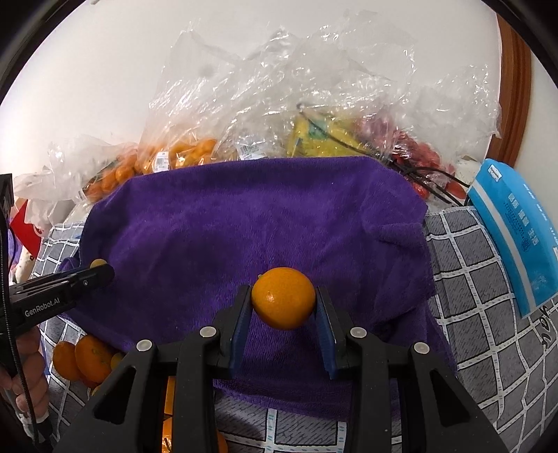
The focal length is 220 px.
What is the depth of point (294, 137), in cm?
23.7
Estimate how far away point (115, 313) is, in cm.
14.5
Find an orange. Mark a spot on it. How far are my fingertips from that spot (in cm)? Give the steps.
Where the fingertips would meet: at (284, 296), depth ≈ 12.9 cm
Orange: at (283, 294), depth ≈ 10.2 cm
Ahead = object depth − fingertip depth = 10.2 − 12.9 = -2.7 cm
Right of the fingertips ≈ -0.1 cm
Down from the fingertips ≈ -0.8 cm
Total distance = √(ahead² + right² + down²) = √((-2.7)² + (-0.1)² + (-0.8)²) = 2.8 cm
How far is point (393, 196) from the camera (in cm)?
16.5
